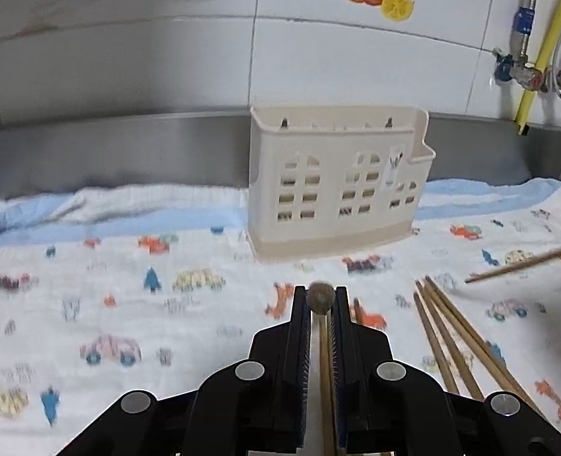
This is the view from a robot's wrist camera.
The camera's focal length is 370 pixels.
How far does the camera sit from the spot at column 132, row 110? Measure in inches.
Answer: 15.8
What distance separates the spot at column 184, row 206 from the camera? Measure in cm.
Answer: 42.6
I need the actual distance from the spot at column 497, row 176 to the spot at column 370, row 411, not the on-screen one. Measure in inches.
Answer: 24.5
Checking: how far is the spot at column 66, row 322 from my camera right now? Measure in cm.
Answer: 28.6
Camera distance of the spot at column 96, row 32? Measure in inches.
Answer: 13.3
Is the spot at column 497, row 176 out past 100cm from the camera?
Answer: no
